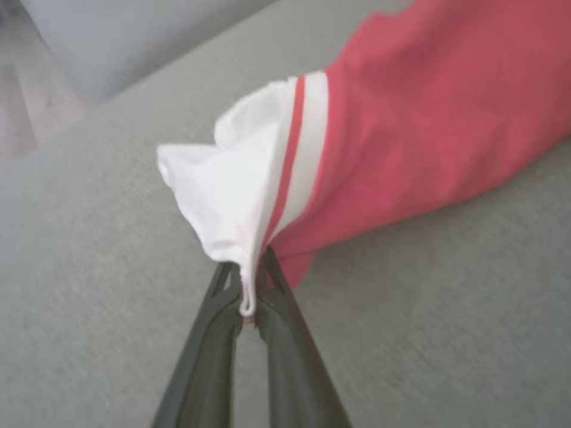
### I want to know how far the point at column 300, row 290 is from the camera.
The point at column 300, row 290 sits about 136 mm away.

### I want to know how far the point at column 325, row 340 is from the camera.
The point at column 325, row 340 sits about 123 mm away.

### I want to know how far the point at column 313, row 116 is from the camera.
The point at column 313, row 116 sits about 109 mm away.

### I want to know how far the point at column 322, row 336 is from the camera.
The point at column 322, row 336 sits about 124 mm away.

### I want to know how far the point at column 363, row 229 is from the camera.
The point at column 363, row 229 sits about 124 mm away.

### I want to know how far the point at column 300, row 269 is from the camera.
The point at column 300, row 269 sits about 125 mm away.

